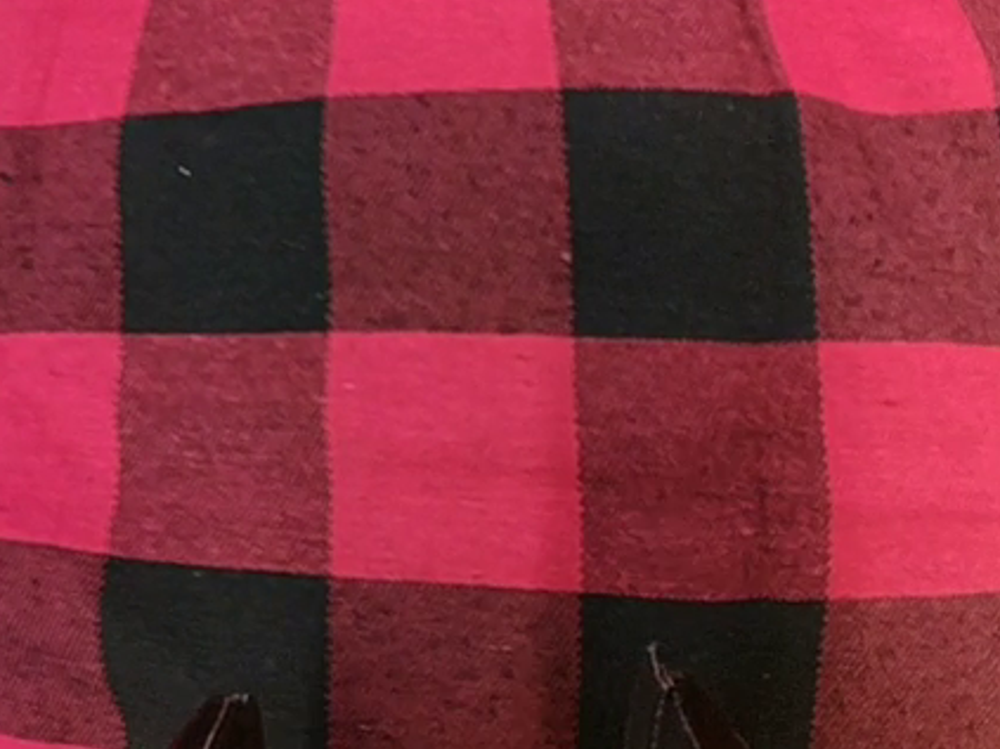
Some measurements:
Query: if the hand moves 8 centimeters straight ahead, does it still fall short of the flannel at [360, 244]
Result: no
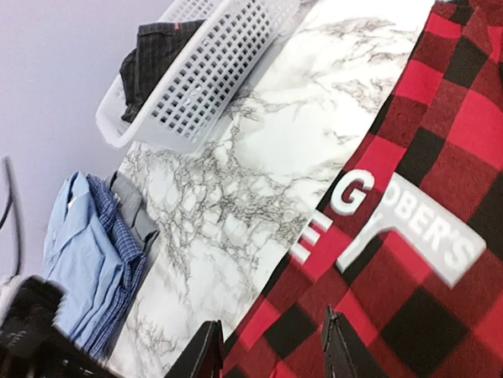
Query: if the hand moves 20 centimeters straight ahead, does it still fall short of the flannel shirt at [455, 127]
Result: no
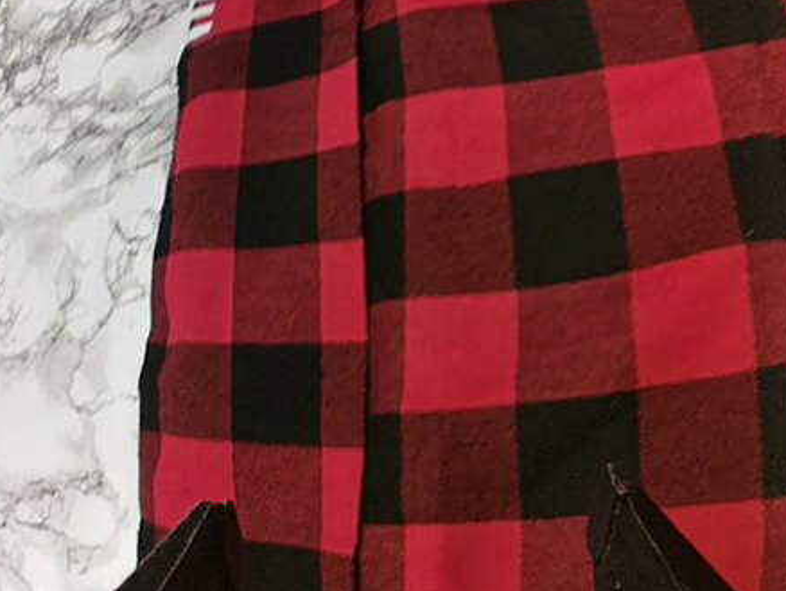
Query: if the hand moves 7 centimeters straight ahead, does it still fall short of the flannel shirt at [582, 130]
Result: yes
